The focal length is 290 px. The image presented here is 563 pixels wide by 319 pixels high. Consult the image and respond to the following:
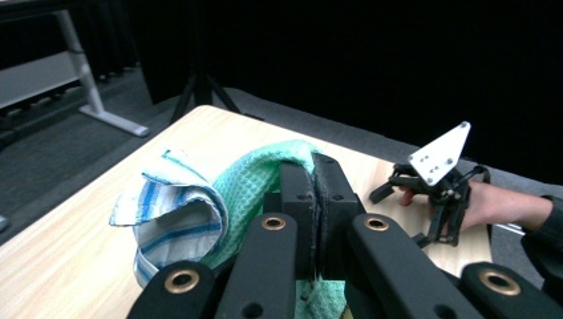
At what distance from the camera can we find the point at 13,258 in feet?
1.15

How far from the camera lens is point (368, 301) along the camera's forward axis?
65 millimetres

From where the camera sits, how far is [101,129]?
1.62 m

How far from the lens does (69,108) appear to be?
1756 millimetres

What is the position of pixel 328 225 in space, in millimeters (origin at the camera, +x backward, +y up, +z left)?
(-78, -18, -13)

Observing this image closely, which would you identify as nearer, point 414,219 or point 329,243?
point 329,243

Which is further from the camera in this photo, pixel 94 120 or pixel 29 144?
pixel 94 120

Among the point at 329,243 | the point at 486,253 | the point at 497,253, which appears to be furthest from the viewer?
the point at 497,253

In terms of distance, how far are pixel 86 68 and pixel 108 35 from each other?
57.2 cm

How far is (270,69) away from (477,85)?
2.437 feet

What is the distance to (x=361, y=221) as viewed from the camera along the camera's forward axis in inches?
2.86

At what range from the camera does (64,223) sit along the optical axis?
1.290 feet

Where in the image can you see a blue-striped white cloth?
[167, 208]

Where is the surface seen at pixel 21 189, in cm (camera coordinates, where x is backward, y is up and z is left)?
(-125.9, -13.1, 114.4)

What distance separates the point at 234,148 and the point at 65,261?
30.4 cm

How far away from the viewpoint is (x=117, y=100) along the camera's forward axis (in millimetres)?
1881

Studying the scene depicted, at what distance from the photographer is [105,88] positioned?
1.99 meters

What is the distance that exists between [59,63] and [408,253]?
6.284 feet
